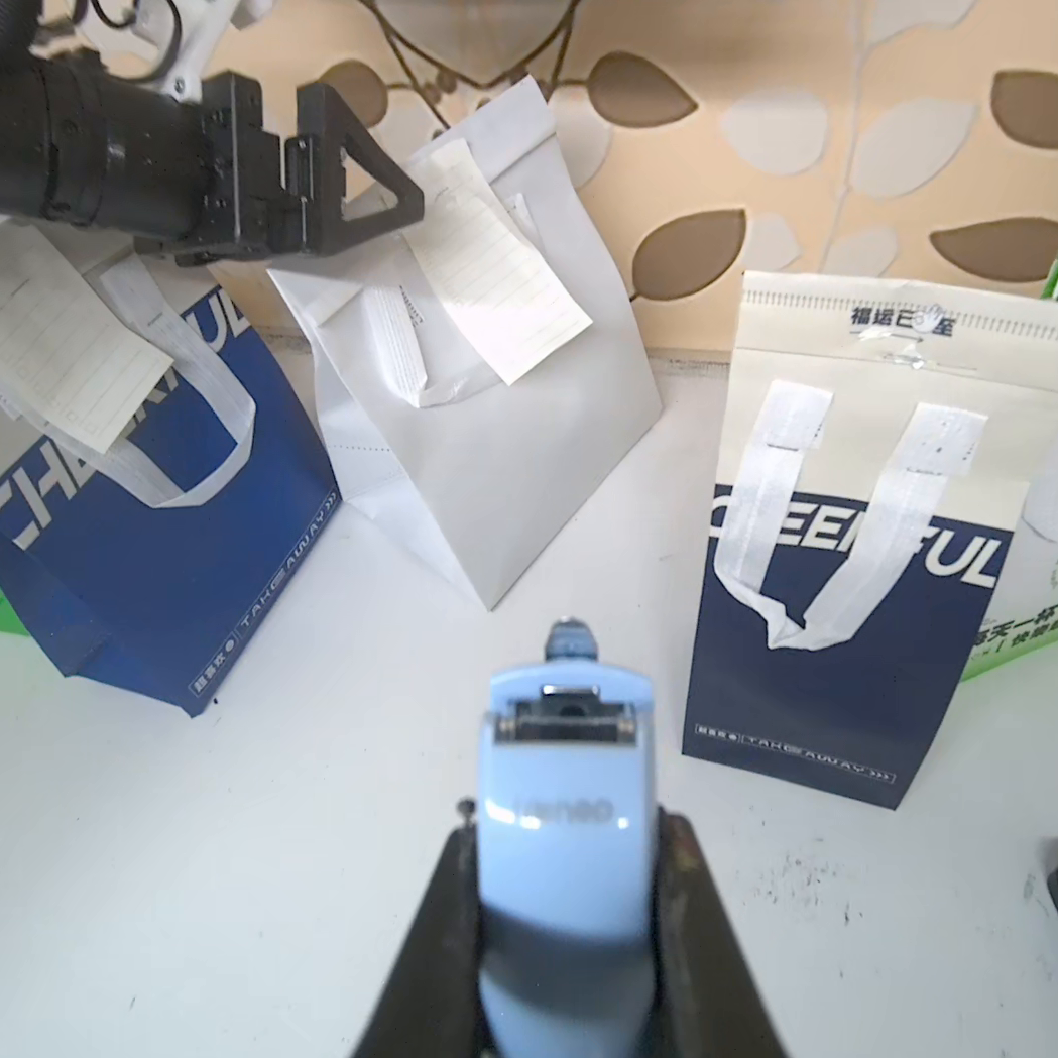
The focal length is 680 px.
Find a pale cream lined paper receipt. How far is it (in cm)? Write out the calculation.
Pixel: (508, 303)
Edge pixels: (435, 294), (521, 232)
Apparent size = sqrt((521 - 435)^2 + (294 - 232)^2) = 106 px
Actual size ≈ 6.8 cm
Depth = focal length * actual size / apparent size = 680 * 6.8 / 106 = 43.6 cm
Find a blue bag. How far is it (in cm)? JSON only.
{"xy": [138, 588], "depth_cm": 39.9}
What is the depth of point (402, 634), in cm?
48.4
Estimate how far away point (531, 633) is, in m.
0.474
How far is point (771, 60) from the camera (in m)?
0.503
